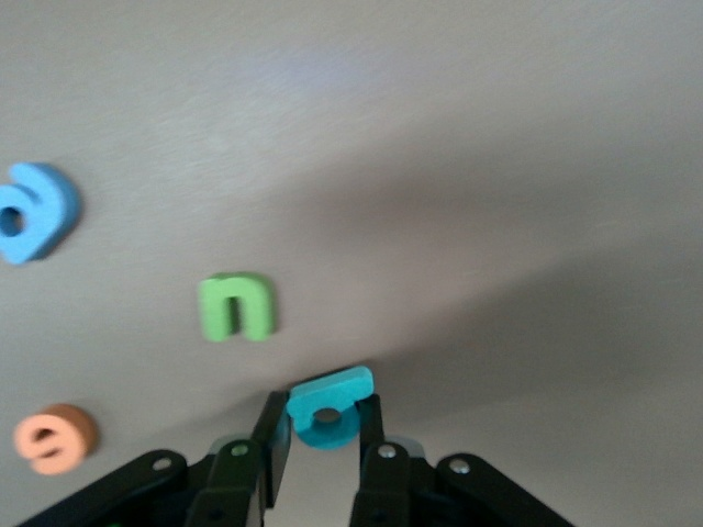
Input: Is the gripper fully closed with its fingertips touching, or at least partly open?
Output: Partly open
Input: The orange letter @ (48,437) is how far from the camera, in cm?
Output: 16 cm
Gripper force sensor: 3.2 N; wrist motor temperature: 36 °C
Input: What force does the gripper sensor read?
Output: 3.2 N
Input: The periwinkle-blue round letter @ (34,212): more than 7.4 cm from the lens or not?
Output: yep
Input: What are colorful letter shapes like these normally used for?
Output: They are normally used to help children learn letters and spelling.
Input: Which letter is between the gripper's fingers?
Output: The turquoise-blue letter
